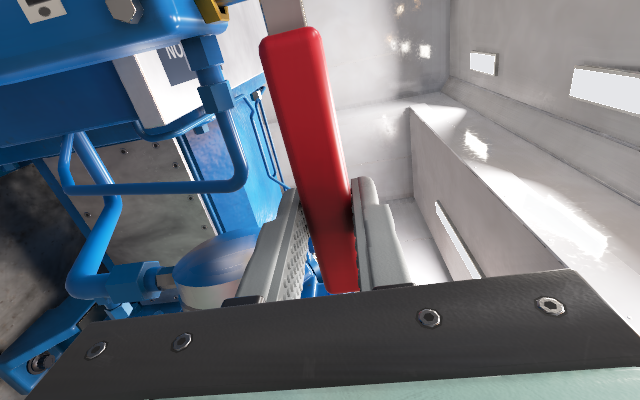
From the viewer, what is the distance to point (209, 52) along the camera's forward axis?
0.374 feet

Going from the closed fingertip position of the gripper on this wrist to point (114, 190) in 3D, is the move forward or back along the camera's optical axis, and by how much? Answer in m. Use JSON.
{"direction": "forward", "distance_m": 0.019}

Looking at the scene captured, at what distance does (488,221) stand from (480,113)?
5.377ft

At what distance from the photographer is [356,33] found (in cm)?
397.1

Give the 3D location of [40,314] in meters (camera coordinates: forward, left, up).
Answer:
(0.568, 0.530, -0.217)

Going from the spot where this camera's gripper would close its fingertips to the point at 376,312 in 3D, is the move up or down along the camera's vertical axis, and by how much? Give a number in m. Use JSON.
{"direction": "down", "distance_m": 0.022}

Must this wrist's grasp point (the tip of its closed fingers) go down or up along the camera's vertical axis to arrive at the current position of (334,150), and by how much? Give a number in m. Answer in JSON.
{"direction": "up", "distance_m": 0.019}

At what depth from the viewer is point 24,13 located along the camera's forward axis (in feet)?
0.273

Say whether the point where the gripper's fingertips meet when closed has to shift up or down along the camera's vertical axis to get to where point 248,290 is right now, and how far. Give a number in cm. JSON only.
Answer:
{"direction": "down", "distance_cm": 2.8}

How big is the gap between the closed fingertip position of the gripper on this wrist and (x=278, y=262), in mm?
59

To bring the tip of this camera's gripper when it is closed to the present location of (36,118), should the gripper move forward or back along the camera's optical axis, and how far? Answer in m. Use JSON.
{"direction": "forward", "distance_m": 0.081}

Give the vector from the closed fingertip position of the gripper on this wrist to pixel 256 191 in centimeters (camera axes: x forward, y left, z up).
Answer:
(40.2, 12.3, 1.5)

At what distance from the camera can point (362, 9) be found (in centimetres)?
383.7

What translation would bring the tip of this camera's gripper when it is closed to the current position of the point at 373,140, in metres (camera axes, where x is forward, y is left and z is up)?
(3.951, -0.727, 0.814)

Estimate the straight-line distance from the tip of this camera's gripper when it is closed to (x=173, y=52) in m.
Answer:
0.190

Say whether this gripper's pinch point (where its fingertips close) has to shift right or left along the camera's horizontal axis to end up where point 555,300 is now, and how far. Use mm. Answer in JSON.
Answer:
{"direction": "right", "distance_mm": 37}

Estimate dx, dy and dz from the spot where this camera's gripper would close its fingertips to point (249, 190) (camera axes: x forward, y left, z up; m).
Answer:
(0.368, 0.128, 0.016)

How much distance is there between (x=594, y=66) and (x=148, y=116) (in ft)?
7.877

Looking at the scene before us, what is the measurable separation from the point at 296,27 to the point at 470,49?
13.260 feet

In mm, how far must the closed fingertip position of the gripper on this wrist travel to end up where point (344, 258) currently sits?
30
